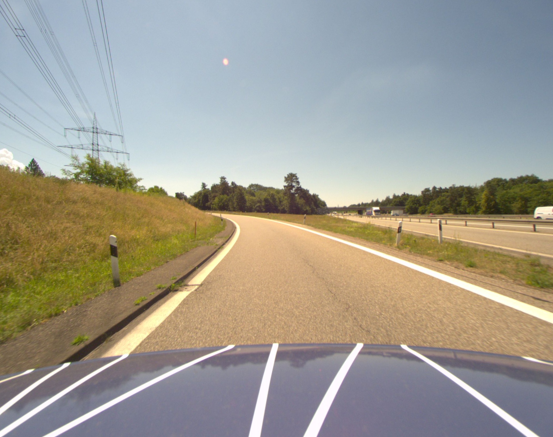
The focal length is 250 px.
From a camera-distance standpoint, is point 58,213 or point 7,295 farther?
point 58,213

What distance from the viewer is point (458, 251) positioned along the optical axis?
7920mm

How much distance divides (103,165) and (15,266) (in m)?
25.2

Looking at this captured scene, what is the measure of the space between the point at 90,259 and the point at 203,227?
48.3 feet

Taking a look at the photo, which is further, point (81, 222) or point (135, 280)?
point (81, 222)

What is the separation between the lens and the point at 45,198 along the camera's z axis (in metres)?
10.1

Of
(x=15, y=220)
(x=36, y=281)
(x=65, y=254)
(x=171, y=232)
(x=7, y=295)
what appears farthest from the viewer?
(x=171, y=232)

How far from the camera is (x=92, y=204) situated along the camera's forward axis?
12.5m

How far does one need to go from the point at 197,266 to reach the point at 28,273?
12.4ft

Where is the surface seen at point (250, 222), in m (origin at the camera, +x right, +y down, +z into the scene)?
(-3.53, 0.60, 34.01)

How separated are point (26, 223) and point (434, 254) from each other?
43.1 feet

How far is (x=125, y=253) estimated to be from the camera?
7.91m

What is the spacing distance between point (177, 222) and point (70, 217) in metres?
9.78

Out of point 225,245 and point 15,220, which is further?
point 225,245

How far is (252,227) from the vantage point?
25.9 meters

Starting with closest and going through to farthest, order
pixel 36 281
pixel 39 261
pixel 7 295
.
1. pixel 7 295
2. pixel 36 281
3. pixel 39 261

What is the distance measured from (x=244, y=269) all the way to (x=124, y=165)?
2646 centimetres

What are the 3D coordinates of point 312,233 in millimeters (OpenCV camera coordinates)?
(2401, 1045, 16749)

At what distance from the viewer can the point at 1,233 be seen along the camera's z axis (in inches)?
252

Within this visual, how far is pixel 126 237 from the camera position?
10.1 m

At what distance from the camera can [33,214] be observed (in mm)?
8326

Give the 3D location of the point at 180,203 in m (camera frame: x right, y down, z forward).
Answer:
(-12.70, -1.91, 32.97)

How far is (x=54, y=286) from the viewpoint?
5135mm
